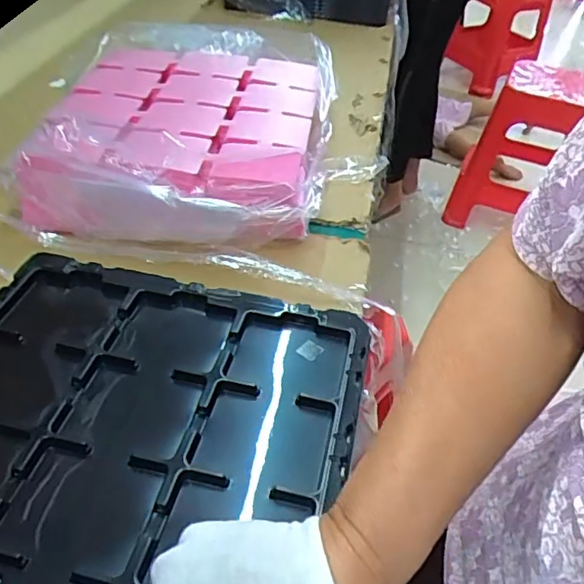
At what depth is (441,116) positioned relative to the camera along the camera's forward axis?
7.822 ft

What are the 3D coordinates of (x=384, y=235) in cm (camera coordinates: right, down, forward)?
(30.5, -18.6, 182.1)

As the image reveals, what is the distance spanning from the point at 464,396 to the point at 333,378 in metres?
0.16

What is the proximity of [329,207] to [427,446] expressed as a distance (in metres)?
0.39

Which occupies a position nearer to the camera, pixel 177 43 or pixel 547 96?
pixel 177 43

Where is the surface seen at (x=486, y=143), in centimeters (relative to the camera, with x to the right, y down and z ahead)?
(62.9, -48.1, 178.4)

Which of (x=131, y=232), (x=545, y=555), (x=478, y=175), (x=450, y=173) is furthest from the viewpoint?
(x=450, y=173)

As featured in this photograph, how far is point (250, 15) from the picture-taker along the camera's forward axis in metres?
1.27

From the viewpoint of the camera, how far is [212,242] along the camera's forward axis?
564 mm

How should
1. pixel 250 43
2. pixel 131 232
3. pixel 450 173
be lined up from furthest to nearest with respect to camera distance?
pixel 450 173
pixel 250 43
pixel 131 232

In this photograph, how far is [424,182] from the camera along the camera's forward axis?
6.712 feet

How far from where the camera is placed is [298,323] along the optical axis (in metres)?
0.51

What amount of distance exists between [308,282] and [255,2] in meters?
0.98

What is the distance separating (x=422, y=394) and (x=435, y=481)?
0.158ft

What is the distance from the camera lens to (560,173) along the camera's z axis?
286mm

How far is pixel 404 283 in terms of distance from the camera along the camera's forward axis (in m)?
1.70

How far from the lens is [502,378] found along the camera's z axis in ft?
1.00

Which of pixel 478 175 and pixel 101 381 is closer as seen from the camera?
pixel 101 381

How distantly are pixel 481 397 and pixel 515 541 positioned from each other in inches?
4.59

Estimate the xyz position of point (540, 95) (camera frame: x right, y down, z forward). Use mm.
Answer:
(749, -591, 1659)

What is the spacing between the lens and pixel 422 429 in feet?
0.99

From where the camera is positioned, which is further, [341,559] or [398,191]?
[398,191]

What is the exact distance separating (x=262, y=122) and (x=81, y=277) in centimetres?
29.4
